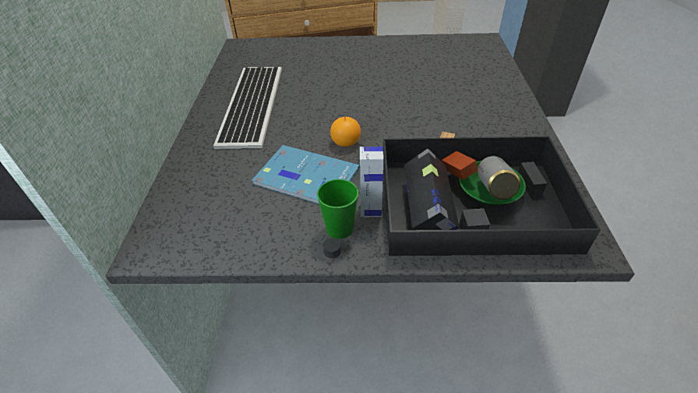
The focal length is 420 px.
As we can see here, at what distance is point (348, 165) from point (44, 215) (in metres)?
0.628

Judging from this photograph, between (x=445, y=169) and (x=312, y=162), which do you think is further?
(x=312, y=162)

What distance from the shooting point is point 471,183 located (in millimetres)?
1005

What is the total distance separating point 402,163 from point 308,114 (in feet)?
1.151

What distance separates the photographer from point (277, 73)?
55.38 inches

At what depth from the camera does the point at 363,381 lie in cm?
139.2

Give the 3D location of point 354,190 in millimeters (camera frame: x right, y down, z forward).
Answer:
(10, -12, 872)

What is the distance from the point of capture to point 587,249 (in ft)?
2.775

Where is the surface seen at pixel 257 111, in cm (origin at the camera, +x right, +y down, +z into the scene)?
(-26.9, -25.0, 124.2)

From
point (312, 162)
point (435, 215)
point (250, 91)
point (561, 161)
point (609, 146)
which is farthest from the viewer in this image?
point (609, 146)

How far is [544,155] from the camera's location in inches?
41.00

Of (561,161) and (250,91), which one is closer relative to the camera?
(561,161)

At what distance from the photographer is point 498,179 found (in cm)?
88.2

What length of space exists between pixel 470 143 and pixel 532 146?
0.500ft

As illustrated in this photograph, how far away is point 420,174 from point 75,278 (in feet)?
5.074

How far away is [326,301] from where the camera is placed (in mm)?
1613

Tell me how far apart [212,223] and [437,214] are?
0.496 meters

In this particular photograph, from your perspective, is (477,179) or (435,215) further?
(477,179)

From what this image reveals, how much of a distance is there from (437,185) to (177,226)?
579 mm

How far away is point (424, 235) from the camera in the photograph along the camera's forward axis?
2.698 ft

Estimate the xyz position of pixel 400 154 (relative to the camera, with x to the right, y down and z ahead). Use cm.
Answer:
(13.0, -10.6, 105.9)

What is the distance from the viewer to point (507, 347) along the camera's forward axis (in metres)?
1.462

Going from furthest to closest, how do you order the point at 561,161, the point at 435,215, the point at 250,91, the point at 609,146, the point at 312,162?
the point at 609,146 > the point at 250,91 > the point at 312,162 > the point at 561,161 > the point at 435,215
